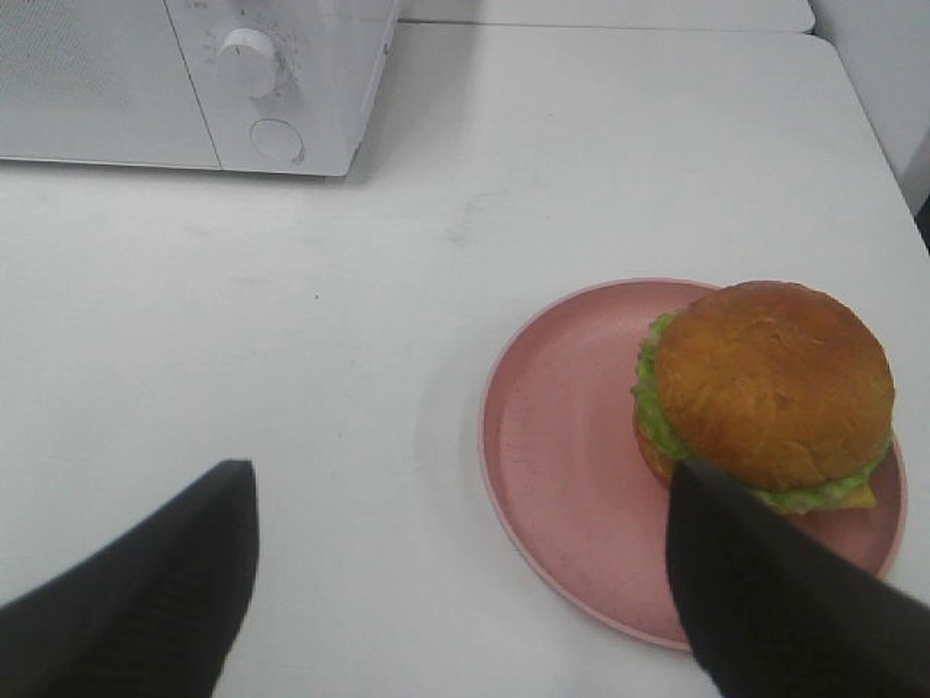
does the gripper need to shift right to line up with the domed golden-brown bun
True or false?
True.
